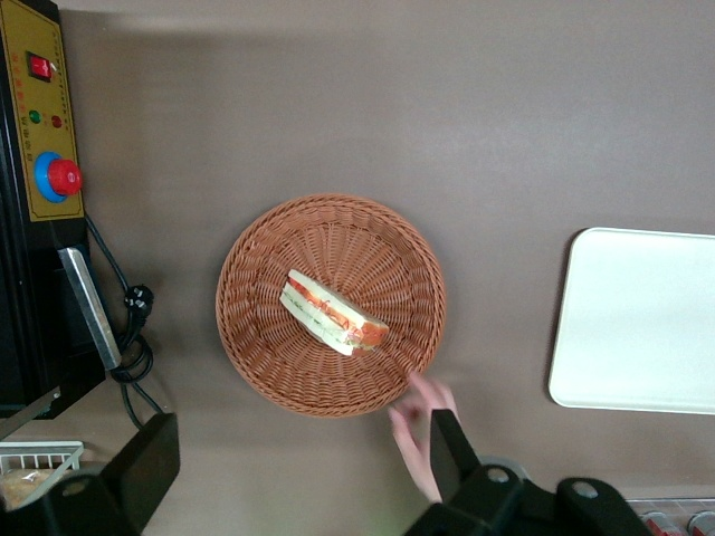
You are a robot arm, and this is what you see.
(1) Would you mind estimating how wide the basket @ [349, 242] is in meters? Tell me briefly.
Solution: Close to 0.290 m.
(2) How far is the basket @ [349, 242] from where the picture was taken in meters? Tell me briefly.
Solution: Roughly 0.577 m.
